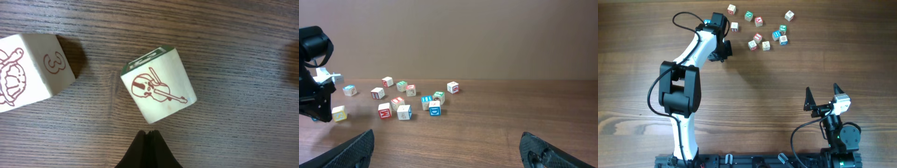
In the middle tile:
If you want to line up with the yellow cube at 339,113, is it a left or a right move?
=> left
Project the fingertip-to-yellow cube at 339,113 vector onto the approach axis: how long is it? Round it.
=> 0.27 m
